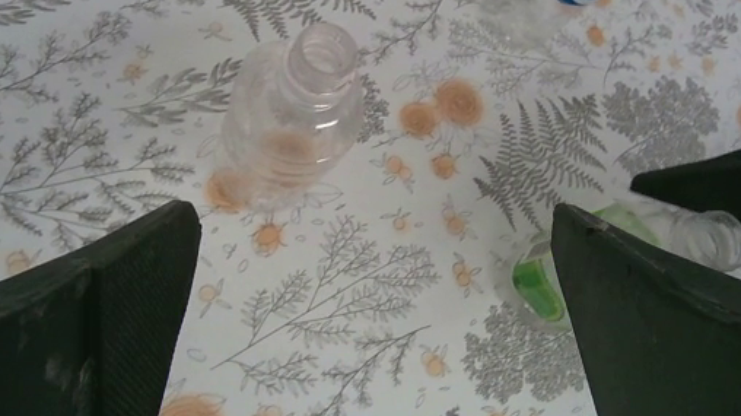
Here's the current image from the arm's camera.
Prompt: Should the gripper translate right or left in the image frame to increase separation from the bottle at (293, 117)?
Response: right

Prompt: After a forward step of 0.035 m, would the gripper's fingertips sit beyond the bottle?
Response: no

